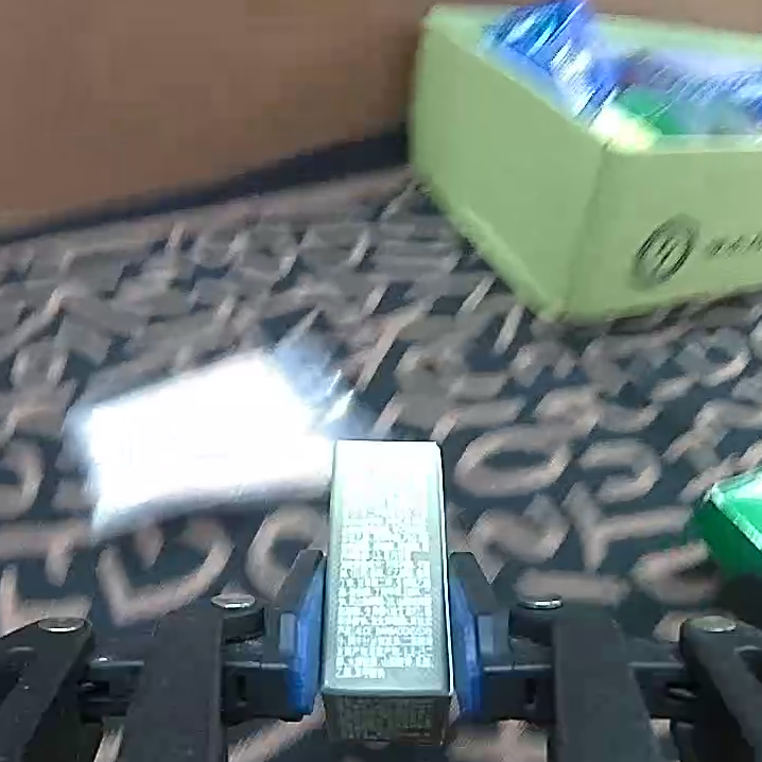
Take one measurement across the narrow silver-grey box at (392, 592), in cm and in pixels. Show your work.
Actual span ≈ 1.9 cm
Opposite edges: (326, 591), (446, 593)
Apparent span = √((446 − 326)² + (593 − 591)²) = 120 px
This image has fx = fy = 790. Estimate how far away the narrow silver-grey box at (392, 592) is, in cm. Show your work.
Depth = focal length × actual span ÷ apparent span = 790 × 1.9 ÷ 120 = 12.5 cm
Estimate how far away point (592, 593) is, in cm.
23.0
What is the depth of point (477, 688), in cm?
9.7
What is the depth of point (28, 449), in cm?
24.8
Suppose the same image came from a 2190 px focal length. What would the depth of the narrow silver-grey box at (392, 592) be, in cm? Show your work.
Depth = focal length × actual span ÷ apparent span = 2190 × 1.9 ÷ 120 = 34.7 cm
